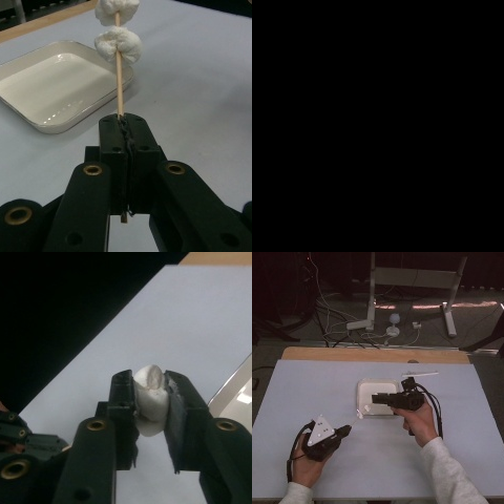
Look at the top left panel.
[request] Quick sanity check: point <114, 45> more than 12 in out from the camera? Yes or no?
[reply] No
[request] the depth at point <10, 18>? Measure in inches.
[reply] 75.1 in
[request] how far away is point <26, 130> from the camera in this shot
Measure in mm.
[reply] 236 mm
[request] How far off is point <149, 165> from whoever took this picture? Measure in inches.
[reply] 3.1 in
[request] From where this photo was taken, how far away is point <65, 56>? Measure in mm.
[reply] 345 mm
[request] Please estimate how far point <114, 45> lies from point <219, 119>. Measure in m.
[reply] 0.156 m
